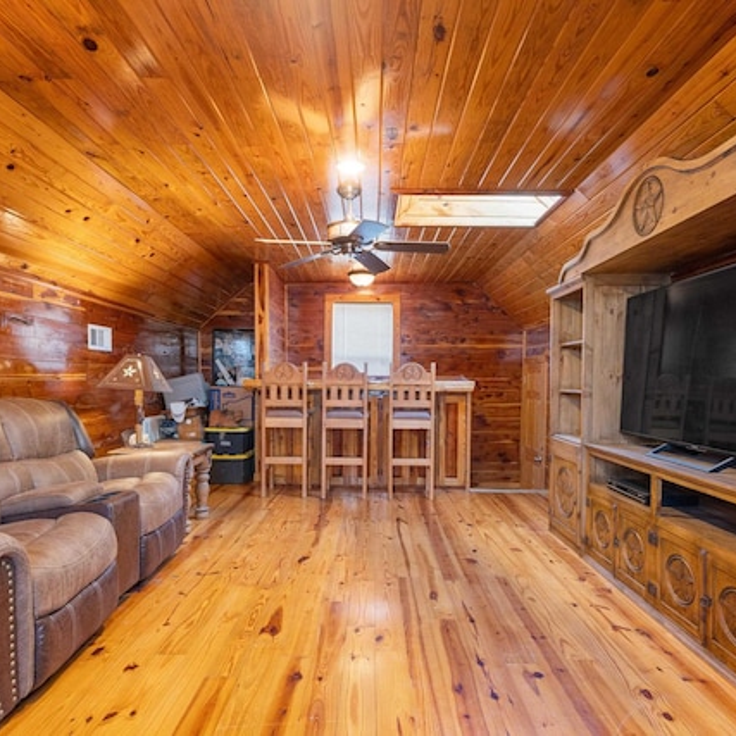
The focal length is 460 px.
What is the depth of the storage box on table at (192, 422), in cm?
456.6
